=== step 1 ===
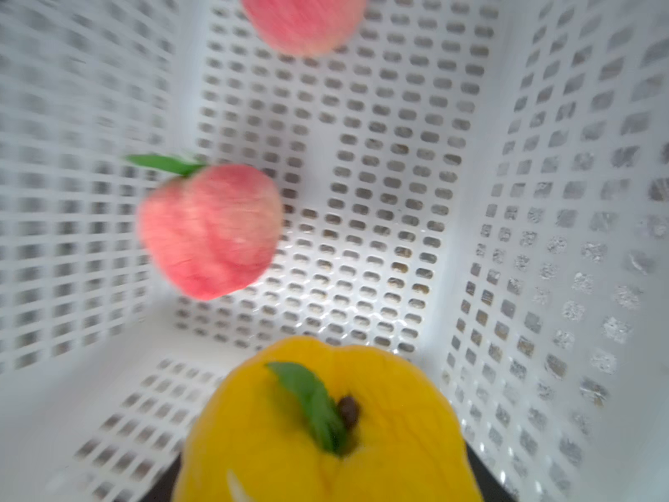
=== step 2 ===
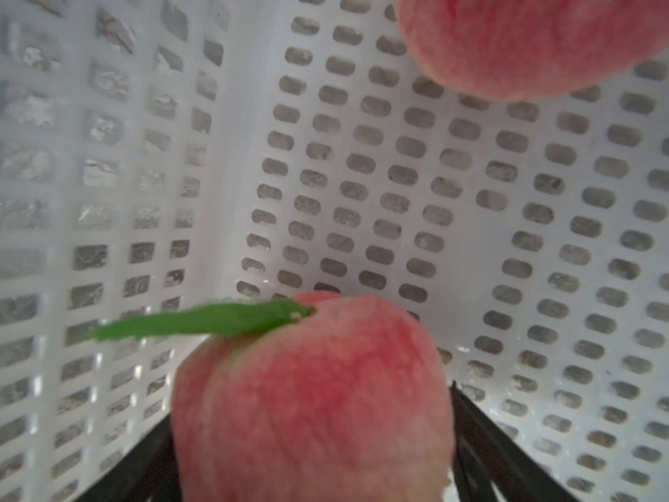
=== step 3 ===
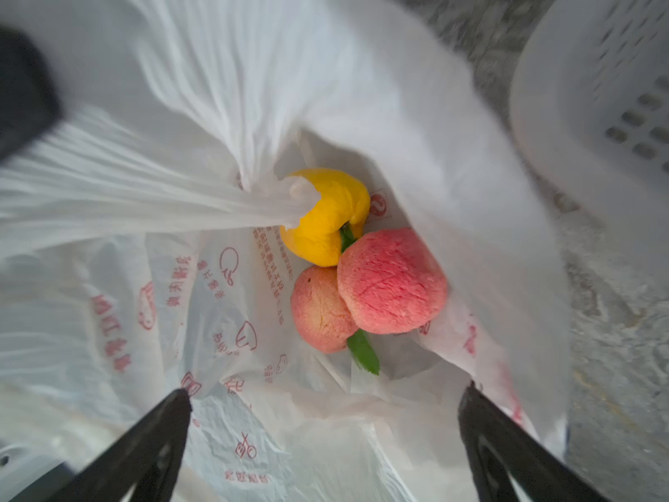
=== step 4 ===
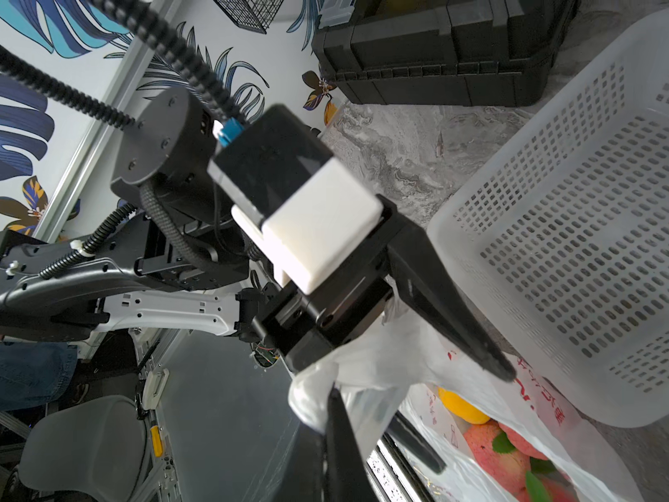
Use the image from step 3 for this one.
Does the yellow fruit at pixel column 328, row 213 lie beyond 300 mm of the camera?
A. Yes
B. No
B
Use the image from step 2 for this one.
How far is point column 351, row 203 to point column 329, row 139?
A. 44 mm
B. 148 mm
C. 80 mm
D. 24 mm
D
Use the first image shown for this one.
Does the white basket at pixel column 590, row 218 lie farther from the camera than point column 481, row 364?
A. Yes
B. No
B
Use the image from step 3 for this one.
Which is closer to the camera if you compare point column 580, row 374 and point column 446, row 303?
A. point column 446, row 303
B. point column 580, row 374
A
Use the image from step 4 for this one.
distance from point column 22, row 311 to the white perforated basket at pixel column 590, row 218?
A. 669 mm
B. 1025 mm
A
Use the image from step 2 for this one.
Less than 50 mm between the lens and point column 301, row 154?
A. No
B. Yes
A
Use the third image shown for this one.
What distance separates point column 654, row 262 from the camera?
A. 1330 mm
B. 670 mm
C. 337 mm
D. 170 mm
D
